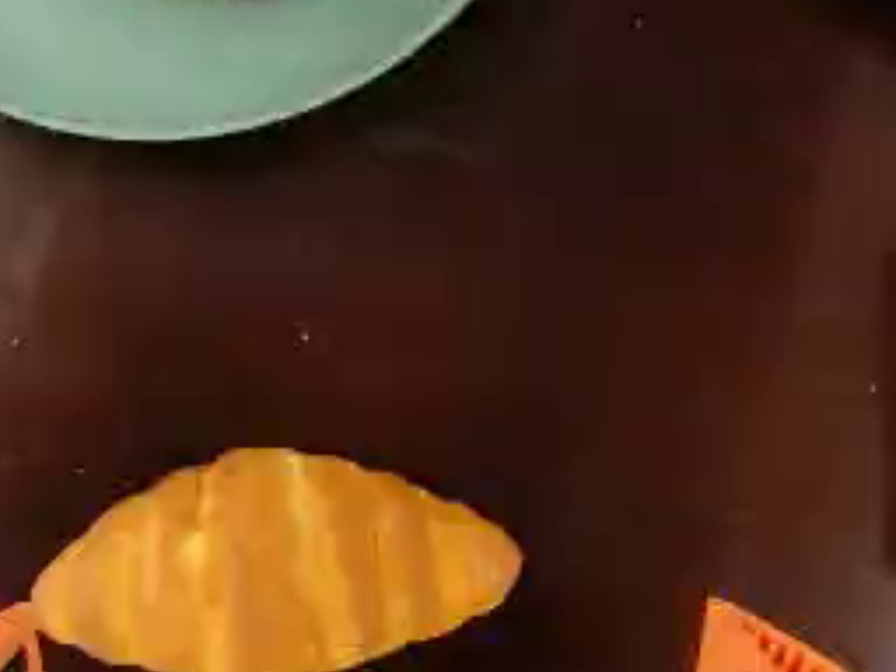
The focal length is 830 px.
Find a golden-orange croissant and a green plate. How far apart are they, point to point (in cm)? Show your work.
Golden-orange croissant: at (260, 568), depth: about 22.5 cm
Green plate: at (5, 8), depth: about 26.8 cm
Difference across the image: about 19.5 cm
Depth difference = 26.8 - 22.5 = 4.3 cm
Distance = sqrt(difference across the image^2 + depth difference^2) = sqrt(19.5^2 + 4.3^2) = 20.0 cm
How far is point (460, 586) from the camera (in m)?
0.238
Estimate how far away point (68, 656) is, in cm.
26.5
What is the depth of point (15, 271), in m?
0.274
